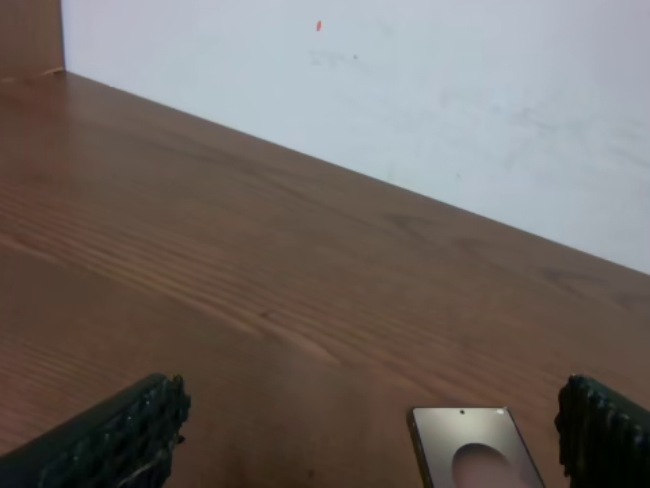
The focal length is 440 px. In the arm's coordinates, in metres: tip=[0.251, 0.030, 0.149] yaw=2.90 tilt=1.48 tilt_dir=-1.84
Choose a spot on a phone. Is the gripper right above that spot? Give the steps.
Phone: pixel (470, 448)
Spot straight below the gripper: below the picture
Gap right in the picture: about 0.110 m
Gap up in the picture: about 0.108 m
Picture right, in the arm's axes = (cos(yaw), sin(yaw)) = (cos(2.90), sin(2.90)) = (-0.971, 0.239)
Picture up, in the arm's axes = (-sin(yaw), cos(yaw)) = (-0.239, -0.971)
Move = gap right * picture right + gap up * picture up = 0.110 * (-0.971, 0.239) + 0.108 * (-0.239, -0.971) = (-0.133, -0.079) m
New position = tip + move = (0.251, 0.030) + (-0.133, -0.079) = (0.118, -0.049) m
Distance to move = sqrt((-0.133)^2 + (-0.079)^2) = 0.155 m
Lined up (within 0.02 m)? 0.155 >= 0.02, so no
